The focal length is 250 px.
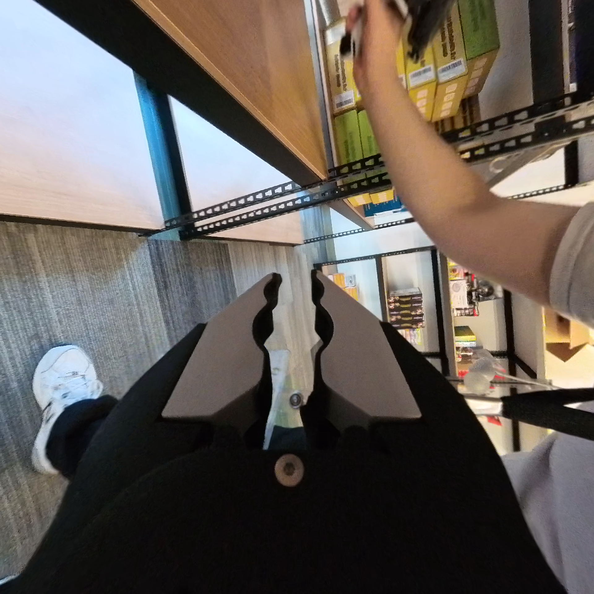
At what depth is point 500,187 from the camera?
7.690ft

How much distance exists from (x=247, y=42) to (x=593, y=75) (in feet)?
1.870

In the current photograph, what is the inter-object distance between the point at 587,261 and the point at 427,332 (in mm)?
2899

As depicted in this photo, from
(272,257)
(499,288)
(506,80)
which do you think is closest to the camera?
(506,80)

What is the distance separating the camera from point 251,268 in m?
1.467

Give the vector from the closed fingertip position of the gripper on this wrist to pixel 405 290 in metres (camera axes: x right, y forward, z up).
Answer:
(1.091, 2.360, 0.050)

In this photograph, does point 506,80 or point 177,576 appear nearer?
point 177,576

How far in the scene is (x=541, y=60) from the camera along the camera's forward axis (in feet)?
1.695

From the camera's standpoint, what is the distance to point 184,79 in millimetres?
244

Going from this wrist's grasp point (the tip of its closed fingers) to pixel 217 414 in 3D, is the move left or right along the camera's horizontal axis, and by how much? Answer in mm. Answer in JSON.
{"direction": "left", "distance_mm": 20}

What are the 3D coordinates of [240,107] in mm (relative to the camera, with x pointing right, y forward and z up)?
(-68, 299, 228)

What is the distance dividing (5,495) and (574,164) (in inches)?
103.19

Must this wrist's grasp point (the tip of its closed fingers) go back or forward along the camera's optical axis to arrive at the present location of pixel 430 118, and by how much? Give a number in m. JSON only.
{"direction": "forward", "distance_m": 0.653}

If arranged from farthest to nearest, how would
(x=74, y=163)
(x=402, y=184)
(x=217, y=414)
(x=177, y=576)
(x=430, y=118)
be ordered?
(x=430, y=118) > (x=74, y=163) > (x=402, y=184) > (x=217, y=414) > (x=177, y=576)

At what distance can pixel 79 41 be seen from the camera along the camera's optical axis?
2.154ft

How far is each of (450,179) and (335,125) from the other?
62.2 centimetres

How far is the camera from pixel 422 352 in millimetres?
2833

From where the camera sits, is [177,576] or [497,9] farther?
[497,9]

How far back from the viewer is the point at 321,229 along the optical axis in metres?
2.896

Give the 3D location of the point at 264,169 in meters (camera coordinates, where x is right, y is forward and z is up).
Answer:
(-0.193, 1.485, 0.758)

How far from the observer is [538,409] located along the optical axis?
22.0 cm

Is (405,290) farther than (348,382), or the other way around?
(405,290)

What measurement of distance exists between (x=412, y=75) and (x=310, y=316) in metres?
1.815

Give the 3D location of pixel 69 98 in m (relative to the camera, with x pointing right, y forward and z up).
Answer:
(-0.567, 0.622, 0.495)

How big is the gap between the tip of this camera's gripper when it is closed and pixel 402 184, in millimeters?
283

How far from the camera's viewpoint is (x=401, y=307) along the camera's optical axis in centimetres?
235.4

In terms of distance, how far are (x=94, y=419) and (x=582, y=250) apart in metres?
0.837
